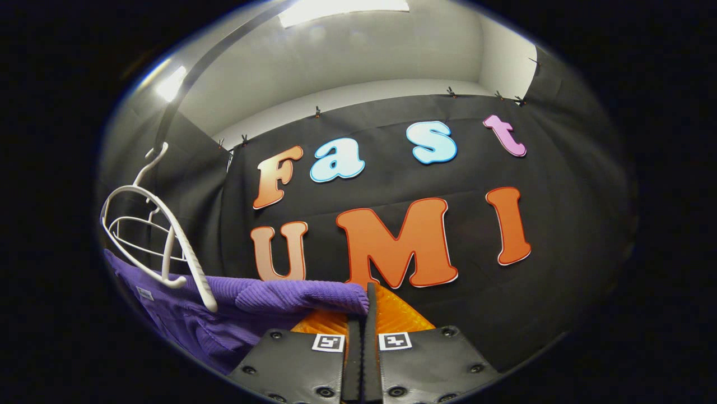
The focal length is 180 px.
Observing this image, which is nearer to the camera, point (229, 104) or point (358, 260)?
point (358, 260)

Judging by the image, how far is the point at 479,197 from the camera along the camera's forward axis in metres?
0.506

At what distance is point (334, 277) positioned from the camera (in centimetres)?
56.3

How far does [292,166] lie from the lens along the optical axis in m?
0.777

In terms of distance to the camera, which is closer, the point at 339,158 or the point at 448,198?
the point at 448,198

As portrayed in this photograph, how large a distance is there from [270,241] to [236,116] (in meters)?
1.818

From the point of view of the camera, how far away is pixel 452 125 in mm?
620

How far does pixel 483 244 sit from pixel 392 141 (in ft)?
1.786

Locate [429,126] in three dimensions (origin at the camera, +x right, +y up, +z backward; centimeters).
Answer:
(29.0, 37.7, -64.5)

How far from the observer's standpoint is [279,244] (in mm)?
671

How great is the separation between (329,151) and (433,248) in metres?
0.601

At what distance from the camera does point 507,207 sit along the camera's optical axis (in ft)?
1.521

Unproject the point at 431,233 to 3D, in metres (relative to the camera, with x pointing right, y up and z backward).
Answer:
(0.218, -0.092, -0.516)

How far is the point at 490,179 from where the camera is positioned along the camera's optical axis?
1.671 ft

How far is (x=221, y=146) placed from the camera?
33.07 inches

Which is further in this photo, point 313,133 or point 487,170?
point 313,133

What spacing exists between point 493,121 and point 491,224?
1.767 feet
